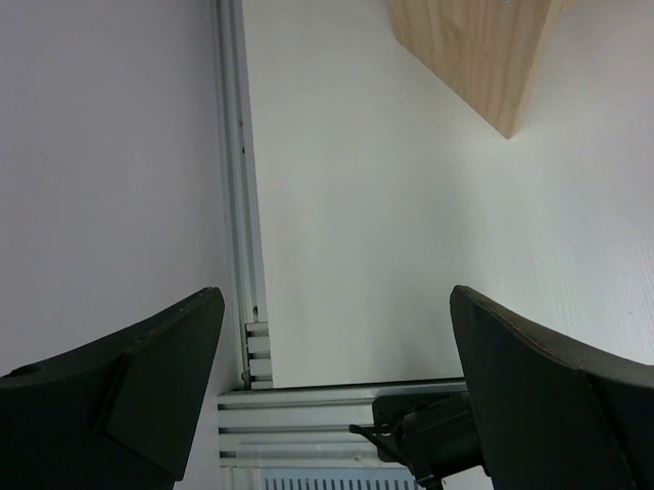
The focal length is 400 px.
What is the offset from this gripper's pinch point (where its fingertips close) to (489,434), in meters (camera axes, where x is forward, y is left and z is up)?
(-0.039, -0.043, -0.033)

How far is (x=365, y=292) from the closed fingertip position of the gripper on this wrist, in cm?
34.3

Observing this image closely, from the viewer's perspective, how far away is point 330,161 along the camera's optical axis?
0.522m

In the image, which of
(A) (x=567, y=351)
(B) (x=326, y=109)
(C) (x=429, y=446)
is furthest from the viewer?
(B) (x=326, y=109)

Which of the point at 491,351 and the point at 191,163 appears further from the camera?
the point at 191,163

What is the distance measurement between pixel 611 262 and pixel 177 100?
1.815 feet

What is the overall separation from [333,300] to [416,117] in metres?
0.249

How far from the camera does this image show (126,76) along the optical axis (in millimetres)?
450

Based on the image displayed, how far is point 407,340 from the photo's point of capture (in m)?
0.465

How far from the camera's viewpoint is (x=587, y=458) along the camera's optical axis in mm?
67

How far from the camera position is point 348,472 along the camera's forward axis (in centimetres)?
46.5

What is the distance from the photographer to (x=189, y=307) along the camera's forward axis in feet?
0.392

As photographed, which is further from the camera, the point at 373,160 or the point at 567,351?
the point at 373,160

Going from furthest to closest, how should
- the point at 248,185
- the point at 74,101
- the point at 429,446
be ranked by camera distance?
the point at 248,185
the point at 74,101
the point at 429,446

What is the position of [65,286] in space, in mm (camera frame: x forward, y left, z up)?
(350, 236, -36)

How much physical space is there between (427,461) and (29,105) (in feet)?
1.456

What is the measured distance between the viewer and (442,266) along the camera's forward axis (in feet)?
1.519

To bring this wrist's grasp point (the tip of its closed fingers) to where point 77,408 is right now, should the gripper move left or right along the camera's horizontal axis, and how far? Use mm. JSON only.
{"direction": "left", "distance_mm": 46}

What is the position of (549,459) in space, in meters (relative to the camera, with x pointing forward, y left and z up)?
(0.078, -0.043, -0.042)

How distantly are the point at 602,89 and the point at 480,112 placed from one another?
12.8cm

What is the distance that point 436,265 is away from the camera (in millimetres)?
465

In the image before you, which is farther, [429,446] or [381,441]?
[381,441]

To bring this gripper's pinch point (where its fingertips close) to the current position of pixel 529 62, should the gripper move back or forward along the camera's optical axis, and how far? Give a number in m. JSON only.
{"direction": "forward", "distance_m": 0.159}

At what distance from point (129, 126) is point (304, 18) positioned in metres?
0.289

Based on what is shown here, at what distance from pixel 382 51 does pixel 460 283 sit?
12.35 inches

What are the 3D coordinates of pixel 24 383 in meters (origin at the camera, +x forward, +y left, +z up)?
(0.061, 0.047, -0.021)

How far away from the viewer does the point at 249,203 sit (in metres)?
0.565
